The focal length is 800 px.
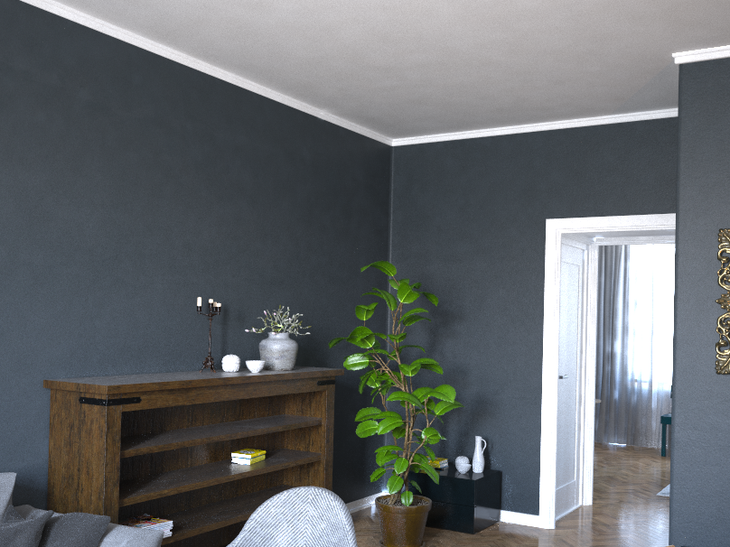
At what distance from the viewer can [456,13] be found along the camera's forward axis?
3.96m

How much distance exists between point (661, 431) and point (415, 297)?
208 inches

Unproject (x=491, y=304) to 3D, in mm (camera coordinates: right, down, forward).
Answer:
(978, 240, 6141)

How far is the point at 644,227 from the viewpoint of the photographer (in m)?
5.54

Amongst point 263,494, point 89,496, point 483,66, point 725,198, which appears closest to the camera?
point 89,496

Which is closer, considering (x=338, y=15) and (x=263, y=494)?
(x=338, y=15)

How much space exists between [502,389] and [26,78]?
3.87 m

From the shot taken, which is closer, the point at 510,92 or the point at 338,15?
the point at 338,15

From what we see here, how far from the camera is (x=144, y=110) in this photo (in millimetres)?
4466

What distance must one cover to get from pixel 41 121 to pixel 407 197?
3.29 metres

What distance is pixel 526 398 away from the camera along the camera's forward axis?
234 inches

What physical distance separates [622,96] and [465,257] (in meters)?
1.72

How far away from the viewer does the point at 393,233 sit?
666 centimetres

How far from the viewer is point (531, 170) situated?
6041 mm

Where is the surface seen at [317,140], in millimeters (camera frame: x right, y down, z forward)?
(-339, -956, 5826)

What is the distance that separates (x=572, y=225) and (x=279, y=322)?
223cm

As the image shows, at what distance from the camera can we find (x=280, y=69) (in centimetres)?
493

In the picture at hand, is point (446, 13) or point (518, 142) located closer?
point (446, 13)

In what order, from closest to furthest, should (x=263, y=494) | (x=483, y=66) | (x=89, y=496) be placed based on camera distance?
(x=89, y=496)
(x=483, y=66)
(x=263, y=494)

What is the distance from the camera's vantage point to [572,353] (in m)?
6.38

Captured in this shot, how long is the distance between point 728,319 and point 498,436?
2.32m

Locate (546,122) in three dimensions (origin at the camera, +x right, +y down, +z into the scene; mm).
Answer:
(1346, -1122, 5975)

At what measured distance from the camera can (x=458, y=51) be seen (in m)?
4.50
